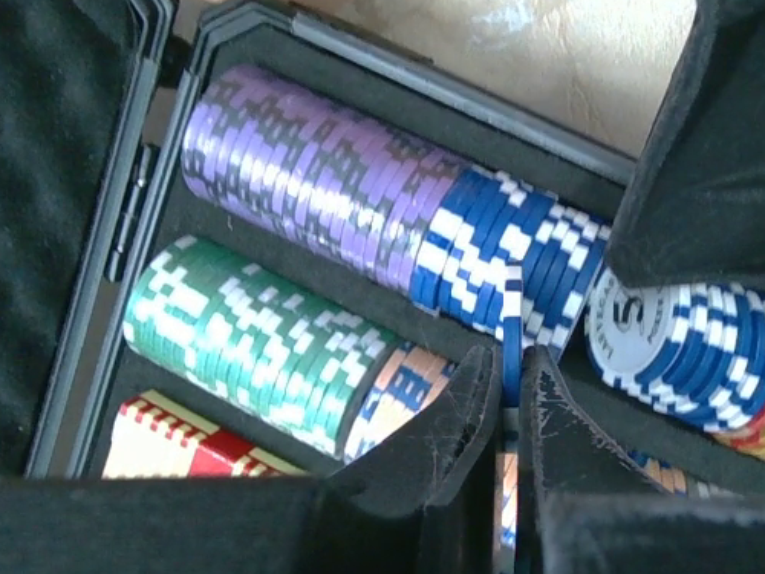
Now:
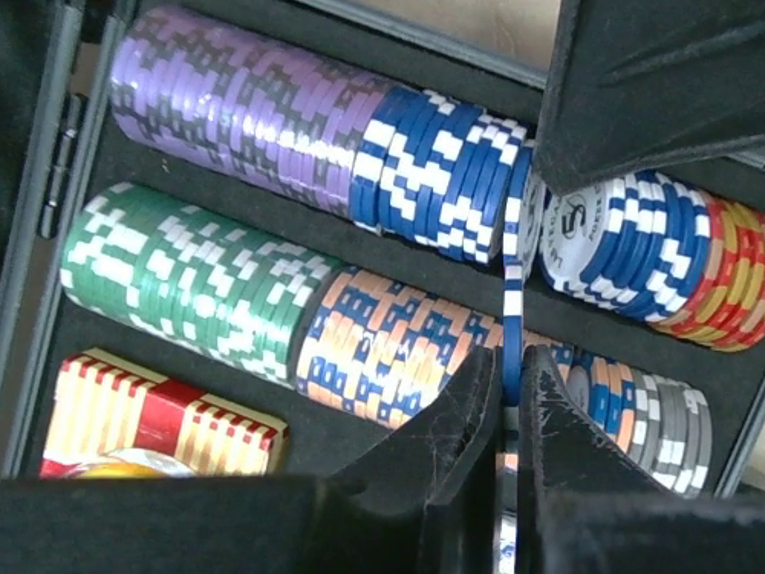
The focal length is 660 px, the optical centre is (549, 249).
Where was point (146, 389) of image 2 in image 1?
[197, 441]
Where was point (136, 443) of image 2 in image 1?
hidden
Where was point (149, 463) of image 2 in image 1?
hidden
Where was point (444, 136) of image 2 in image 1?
[512, 232]
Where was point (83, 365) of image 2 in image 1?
[139, 410]
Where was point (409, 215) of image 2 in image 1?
[469, 306]
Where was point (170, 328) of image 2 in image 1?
[225, 391]
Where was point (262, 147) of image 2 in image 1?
[326, 225]
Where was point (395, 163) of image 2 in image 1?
[460, 255]
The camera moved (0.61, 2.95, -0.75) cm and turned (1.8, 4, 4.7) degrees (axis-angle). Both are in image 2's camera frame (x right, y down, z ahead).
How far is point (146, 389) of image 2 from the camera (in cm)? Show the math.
In image 1: (197, 441)
Lens distortion: small
Without the rotation = (197, 441) rotated by (-1.8, -4, -4.7) degrees = (150, 504)
Parallax in y = 504 − 389 = 115 px
Pixels from centre = 504 − 249 = 255 px
Depth = (focal length × move down − pixels from centre × move ahead) ÷ parallax = (660 × 2.95 − 255 × (-0.75)) ÷ 115 = (1947 − (-191.25)) ÷ 115 = 2138.25 ÷ 115 = 18.6 cm
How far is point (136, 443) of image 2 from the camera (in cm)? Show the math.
In image 1: hidden, so can't triangulate
Depth by eye ≈ 18.7 cm
